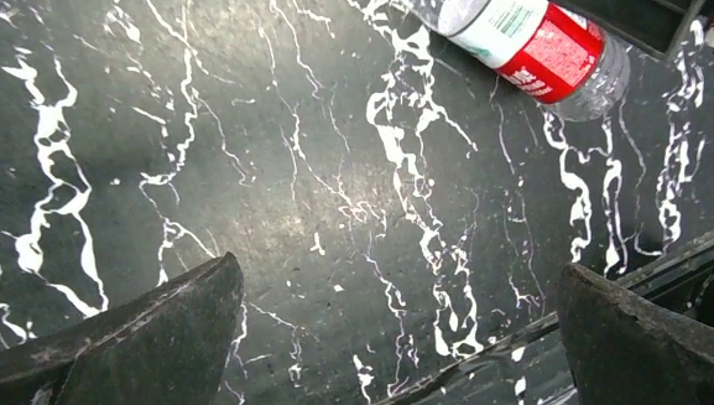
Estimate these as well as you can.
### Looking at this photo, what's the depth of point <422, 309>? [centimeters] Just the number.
39.3

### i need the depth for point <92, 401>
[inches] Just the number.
3.3

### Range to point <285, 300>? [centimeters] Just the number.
35.6

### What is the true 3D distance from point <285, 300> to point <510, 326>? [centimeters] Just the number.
18.8

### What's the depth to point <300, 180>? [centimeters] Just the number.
34.6

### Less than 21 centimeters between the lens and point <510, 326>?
No.

